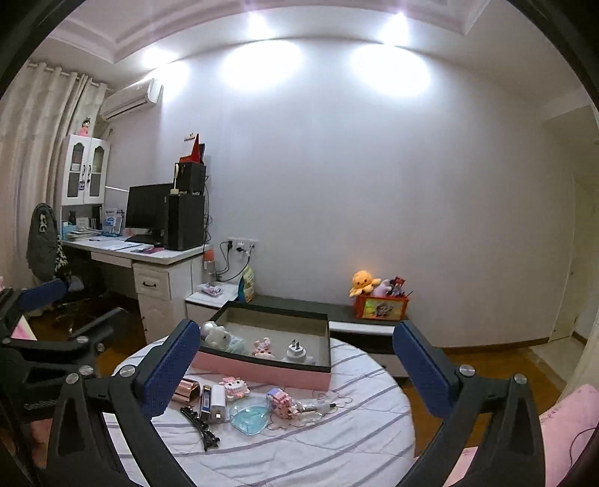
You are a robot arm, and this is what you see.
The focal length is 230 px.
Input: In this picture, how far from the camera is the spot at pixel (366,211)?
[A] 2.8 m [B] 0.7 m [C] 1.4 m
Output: C
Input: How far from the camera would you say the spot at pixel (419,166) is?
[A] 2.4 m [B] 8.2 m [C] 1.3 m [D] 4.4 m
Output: C
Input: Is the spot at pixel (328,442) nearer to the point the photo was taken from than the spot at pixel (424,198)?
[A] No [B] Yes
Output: B
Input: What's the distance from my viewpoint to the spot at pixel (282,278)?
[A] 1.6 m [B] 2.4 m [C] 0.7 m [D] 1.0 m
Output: A
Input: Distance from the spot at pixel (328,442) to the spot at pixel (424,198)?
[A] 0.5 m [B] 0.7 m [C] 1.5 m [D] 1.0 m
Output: C
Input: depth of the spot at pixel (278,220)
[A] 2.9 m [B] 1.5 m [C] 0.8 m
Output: B
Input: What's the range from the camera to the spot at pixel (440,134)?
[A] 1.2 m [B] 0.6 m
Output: A
